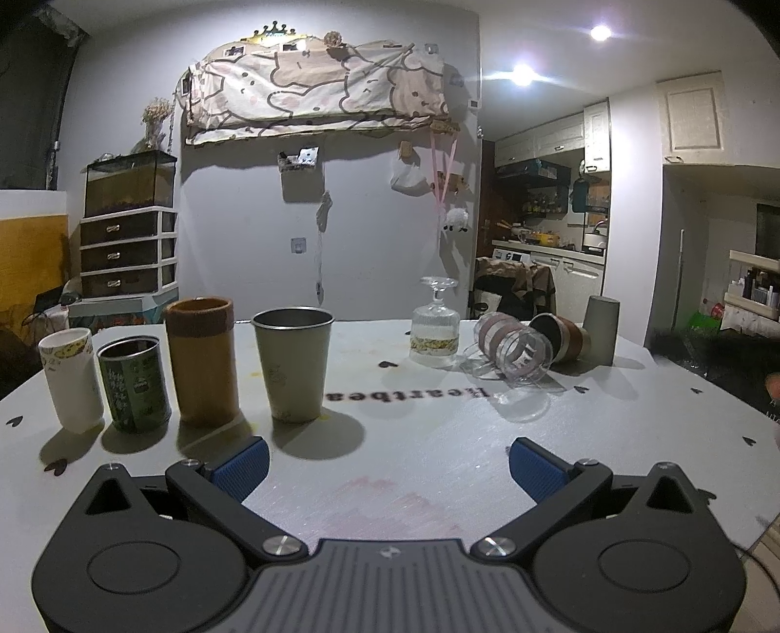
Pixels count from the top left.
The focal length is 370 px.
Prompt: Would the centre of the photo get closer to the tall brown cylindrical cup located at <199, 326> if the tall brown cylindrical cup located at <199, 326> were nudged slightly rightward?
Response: yes

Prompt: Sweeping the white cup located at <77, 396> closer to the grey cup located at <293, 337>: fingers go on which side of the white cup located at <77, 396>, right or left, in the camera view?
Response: left

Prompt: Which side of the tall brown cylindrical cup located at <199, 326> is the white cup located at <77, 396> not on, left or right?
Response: right

